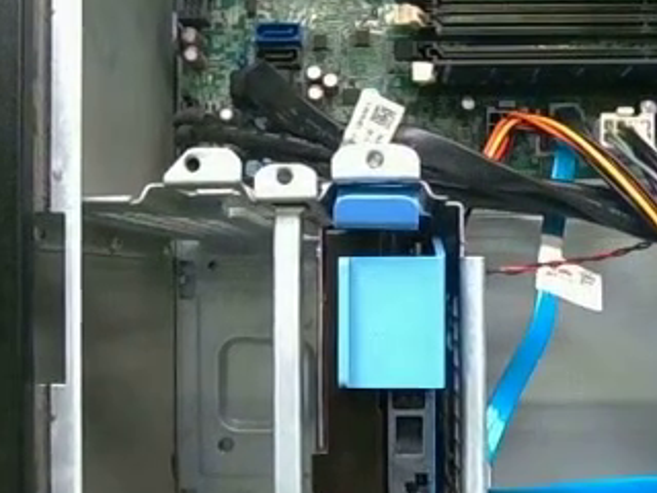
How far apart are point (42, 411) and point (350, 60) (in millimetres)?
190

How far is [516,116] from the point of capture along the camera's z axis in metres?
0.267

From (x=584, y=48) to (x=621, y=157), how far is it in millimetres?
52

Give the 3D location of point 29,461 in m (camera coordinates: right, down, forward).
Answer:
(-0.054, 0.039, 0.150)

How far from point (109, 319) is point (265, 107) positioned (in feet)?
0.263

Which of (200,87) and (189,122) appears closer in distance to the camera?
(189,122)

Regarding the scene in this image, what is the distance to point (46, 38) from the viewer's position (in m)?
0.155

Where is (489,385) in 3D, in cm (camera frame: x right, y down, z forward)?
(6.2, 5.3, 30.7)

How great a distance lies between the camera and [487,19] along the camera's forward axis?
11.43 inches

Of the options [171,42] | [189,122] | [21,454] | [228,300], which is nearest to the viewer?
[21,454]

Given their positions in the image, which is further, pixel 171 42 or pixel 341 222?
pixel 171 42

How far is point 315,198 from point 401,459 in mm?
55

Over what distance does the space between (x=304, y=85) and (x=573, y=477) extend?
180 millimetres

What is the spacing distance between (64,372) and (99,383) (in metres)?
0.077

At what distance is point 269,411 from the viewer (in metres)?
0.315

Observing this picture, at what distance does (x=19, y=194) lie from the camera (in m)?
0.150

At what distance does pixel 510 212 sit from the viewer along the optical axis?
24.8cm

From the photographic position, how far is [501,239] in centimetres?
26.6

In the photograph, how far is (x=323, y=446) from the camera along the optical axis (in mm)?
165

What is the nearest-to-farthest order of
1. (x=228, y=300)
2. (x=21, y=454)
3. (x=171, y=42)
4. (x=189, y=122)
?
(x=21, y=454)
(x=189, y=122)
(x=171, y=42)
(x=228, y=300)

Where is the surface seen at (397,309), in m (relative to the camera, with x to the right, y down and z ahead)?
(0.014, 0.012, 0.159)

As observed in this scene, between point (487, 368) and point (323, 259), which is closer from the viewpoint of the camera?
point (323, 259)

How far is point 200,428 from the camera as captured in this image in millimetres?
316
